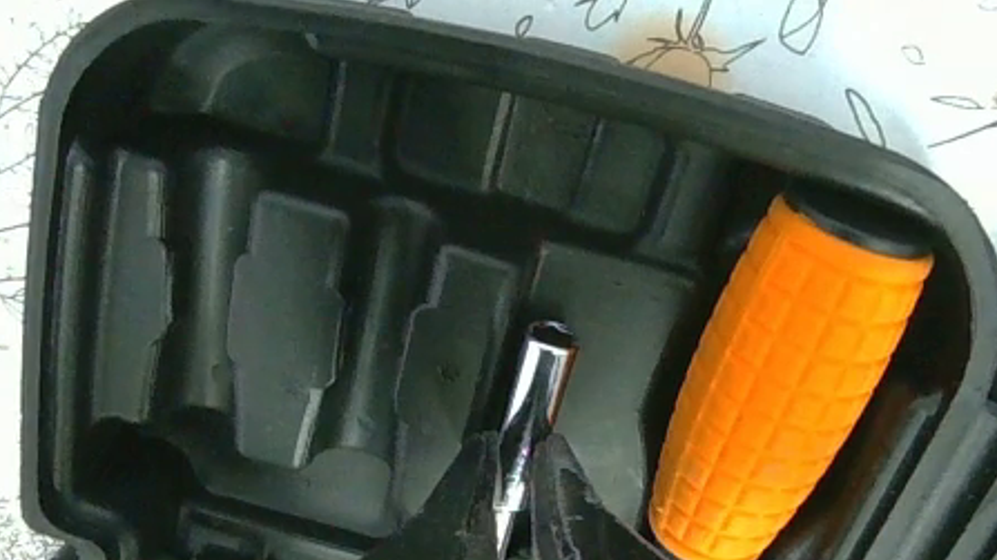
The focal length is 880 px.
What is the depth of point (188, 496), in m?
0.169
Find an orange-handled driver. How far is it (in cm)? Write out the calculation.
Position in the image: (804, 333)
Endpoints: (699, 344), (855, 422)
Size in pixels = √((855 − 699)² + (422 − 344)²) = 174 px
Real size ≈ 2.5 cm
Depth = focal length × real size / size in pixels = 880 × 2.5 / 174 = 12.6 cm
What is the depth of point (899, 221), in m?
0.118
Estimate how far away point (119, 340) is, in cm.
15.0
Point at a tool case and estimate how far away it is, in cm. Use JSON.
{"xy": [313, 210], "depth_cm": 14.0}
